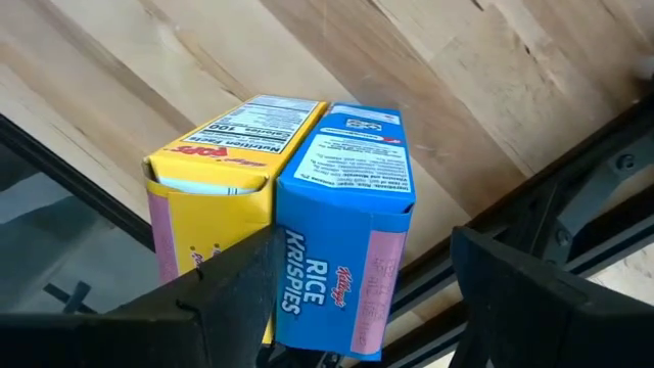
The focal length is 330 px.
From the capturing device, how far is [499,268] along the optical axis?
7.9 cm

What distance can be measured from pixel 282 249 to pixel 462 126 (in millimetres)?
151

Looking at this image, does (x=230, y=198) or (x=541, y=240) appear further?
(x=541, y=240)

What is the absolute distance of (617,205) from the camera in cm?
21.7

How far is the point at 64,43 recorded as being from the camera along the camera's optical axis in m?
0.206

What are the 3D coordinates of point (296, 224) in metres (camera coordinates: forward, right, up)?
(0.103, -0.011, -0.012)

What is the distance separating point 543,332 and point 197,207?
0.312 feet

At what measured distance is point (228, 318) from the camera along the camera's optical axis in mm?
71

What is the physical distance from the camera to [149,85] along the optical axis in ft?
0.700

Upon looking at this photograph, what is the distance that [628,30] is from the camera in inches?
6.97

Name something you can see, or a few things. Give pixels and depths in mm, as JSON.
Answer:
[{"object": "yellow box", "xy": [221, 204], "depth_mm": 102}, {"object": "blue box", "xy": [347, 225], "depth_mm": 101}]

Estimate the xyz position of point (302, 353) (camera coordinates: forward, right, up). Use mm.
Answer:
(292, -26, -149)

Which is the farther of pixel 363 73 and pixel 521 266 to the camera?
pixel 363 73

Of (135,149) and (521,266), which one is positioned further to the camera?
(135,149)

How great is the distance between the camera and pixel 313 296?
4.47 inches

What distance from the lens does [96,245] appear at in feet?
0.899

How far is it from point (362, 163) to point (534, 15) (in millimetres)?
143

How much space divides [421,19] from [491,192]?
0.121 meters
